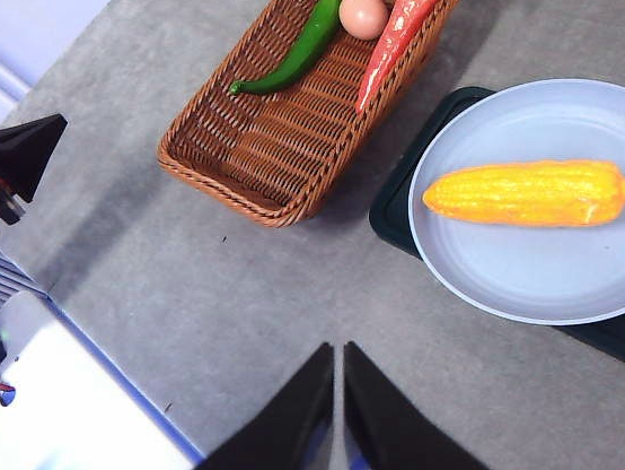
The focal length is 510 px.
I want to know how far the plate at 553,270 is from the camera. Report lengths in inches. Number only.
13.8

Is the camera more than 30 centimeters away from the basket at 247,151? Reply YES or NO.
YES

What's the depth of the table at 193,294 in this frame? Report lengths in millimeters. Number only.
478

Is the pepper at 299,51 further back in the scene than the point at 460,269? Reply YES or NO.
YES

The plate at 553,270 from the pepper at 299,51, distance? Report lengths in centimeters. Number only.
32.5

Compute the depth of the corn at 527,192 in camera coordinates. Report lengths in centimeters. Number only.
33.8

